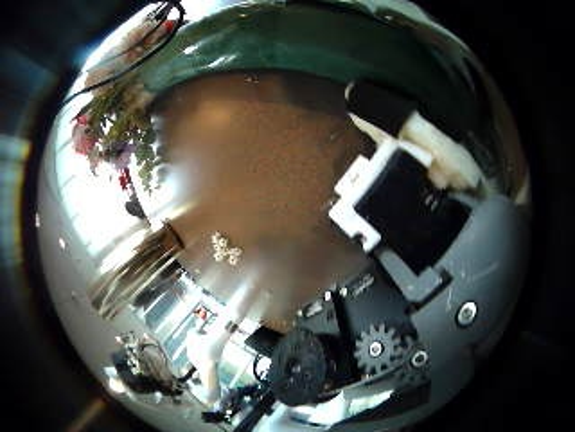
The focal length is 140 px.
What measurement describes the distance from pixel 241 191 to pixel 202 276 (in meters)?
0.401

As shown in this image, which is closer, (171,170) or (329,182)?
(329,182)

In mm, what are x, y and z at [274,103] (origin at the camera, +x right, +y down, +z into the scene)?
(-5, -60, 61)

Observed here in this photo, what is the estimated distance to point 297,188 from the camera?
0.082 m

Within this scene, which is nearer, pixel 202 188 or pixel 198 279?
pixel 202 188

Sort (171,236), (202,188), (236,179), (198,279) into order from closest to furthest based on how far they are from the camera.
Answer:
(236,179) → (202,188) → (171,236) → (198,279)

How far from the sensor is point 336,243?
90 mm

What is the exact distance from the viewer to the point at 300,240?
4.05 inches

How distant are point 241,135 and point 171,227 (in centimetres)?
31.1

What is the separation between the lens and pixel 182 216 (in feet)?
0.631

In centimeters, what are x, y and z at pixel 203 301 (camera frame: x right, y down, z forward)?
(-260.3, 290.3, 352.9)

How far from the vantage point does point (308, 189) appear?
8.0cm

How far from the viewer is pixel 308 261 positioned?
0.112 metres

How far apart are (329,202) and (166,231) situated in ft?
1.121

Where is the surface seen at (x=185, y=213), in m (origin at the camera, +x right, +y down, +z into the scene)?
(-0.147, 0.001, 0.177)

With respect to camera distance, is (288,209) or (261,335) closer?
(288,209)

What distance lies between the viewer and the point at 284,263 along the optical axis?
5.01 inches

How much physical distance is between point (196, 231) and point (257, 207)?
0.481ft

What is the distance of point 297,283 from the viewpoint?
0.137 m

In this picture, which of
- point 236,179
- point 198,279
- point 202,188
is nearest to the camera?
point 236,179

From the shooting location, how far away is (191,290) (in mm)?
3819

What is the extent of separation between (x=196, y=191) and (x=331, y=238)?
0.469 ft

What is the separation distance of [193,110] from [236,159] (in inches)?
2.55
